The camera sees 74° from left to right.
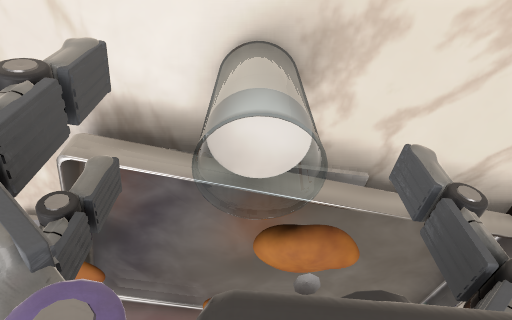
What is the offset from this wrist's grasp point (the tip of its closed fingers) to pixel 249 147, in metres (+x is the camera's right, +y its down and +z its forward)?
(-0.006, 0.000, 0.060)

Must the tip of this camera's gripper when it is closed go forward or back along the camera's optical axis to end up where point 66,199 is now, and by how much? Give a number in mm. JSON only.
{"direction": "back", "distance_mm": 24}

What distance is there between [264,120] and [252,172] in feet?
0.133

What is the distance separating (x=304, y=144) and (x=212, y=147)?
0.190 ft

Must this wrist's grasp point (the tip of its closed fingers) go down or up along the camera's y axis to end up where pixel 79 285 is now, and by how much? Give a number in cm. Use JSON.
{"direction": "down", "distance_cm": 2.5}

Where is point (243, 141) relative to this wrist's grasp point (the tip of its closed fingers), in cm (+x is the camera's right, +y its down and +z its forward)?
(-1.0, -0.4, 5.7)

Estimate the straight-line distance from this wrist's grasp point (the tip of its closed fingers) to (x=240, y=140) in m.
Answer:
0.058

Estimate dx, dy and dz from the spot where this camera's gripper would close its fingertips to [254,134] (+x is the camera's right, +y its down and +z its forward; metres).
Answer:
(-0.003, -0.008, 0.054)

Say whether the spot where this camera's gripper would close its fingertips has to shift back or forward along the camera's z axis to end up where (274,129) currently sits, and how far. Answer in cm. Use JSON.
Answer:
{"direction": "forward", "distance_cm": 5.2}

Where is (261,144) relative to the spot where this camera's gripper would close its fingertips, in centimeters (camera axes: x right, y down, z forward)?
(0.1, -0.2, 5.9)

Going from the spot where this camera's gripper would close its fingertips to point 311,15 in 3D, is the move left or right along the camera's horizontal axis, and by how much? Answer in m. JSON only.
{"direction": "right", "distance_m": 0.040}

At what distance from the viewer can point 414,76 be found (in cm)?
28.5

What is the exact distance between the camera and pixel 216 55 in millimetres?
274

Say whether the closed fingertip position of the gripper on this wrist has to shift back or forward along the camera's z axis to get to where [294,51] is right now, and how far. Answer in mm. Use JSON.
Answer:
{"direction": "forward", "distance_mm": 118}

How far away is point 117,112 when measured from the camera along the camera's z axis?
0.305m

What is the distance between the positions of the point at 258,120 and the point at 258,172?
4.0 centimetres

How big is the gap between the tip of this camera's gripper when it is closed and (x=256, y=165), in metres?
0.069

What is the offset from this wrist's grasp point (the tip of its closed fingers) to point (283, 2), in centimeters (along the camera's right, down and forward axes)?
(1.8, -10.9, 9.6)

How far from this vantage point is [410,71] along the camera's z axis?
0.282 m

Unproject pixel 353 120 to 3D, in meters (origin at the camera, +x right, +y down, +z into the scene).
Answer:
(0.089, -0.036, 0.310)
